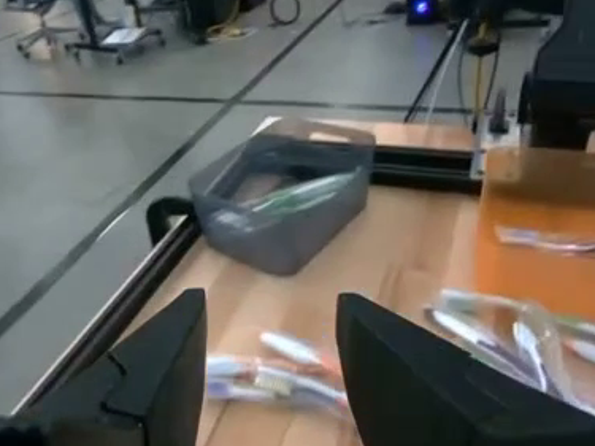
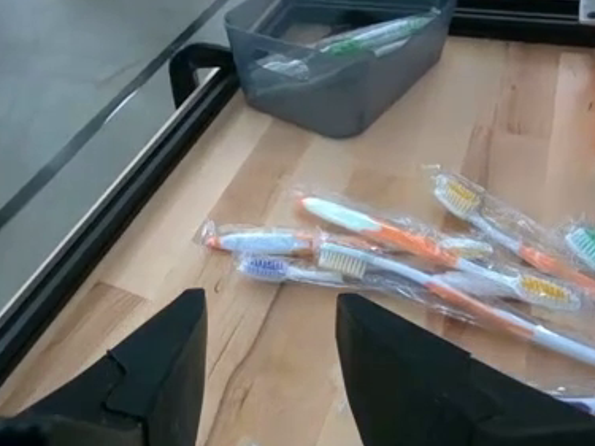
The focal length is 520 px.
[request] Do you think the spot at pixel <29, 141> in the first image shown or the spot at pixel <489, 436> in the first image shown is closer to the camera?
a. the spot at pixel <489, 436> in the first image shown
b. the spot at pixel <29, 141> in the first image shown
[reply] a.
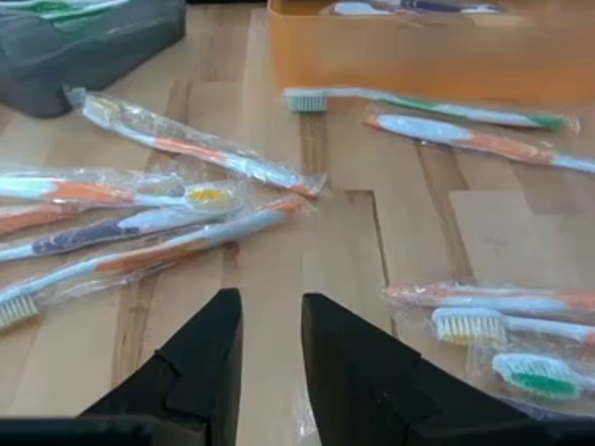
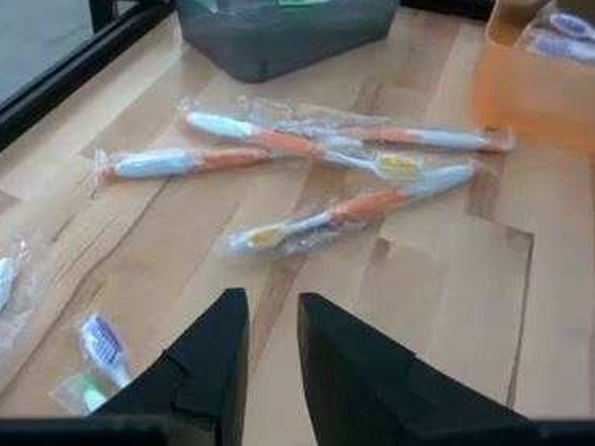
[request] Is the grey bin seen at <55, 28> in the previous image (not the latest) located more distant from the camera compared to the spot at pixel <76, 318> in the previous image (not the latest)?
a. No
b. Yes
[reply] b.
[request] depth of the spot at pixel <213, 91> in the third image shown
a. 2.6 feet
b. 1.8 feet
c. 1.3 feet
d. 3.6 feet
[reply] c.
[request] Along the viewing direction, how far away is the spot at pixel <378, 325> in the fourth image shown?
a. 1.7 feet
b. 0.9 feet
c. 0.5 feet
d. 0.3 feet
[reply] b.
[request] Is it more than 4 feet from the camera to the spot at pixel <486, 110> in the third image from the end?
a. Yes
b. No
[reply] b.
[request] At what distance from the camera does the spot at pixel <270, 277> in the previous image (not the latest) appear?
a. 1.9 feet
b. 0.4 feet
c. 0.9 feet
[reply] c.
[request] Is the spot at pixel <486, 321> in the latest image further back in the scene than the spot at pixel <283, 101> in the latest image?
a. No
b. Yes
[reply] a.
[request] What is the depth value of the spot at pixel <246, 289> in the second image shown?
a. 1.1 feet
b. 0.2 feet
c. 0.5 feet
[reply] a.
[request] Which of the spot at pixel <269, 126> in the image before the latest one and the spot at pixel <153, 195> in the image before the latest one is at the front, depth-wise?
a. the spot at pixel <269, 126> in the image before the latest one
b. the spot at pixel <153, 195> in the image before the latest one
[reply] b.
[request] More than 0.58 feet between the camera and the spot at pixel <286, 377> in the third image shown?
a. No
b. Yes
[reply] b.
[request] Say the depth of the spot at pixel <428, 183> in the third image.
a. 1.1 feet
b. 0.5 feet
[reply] a.
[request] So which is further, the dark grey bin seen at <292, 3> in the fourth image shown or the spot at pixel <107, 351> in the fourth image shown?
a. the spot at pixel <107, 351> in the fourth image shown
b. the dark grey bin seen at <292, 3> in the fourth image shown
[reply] b.
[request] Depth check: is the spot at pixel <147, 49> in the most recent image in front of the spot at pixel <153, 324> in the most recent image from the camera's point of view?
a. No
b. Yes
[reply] a.
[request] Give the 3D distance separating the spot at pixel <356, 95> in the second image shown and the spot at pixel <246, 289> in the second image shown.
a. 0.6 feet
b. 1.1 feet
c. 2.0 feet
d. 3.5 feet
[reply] a.
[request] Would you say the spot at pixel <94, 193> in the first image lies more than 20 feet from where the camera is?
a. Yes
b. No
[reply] b.
